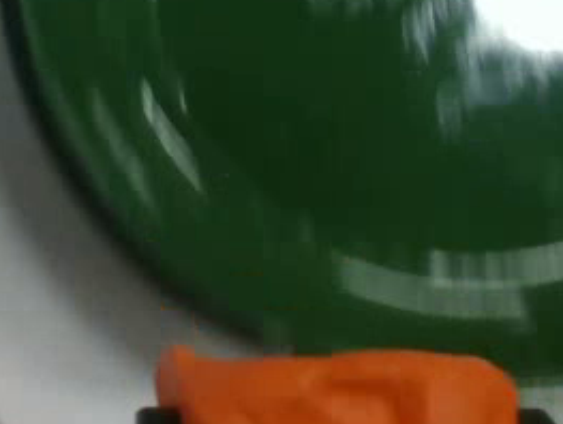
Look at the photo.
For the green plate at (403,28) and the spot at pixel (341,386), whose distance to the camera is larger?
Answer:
the green plate at (403,28)
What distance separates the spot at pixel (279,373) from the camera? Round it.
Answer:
17 centimeters
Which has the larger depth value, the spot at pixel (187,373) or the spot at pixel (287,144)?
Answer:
the spot at pixel (287,144)
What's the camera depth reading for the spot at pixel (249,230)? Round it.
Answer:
30 centimeters
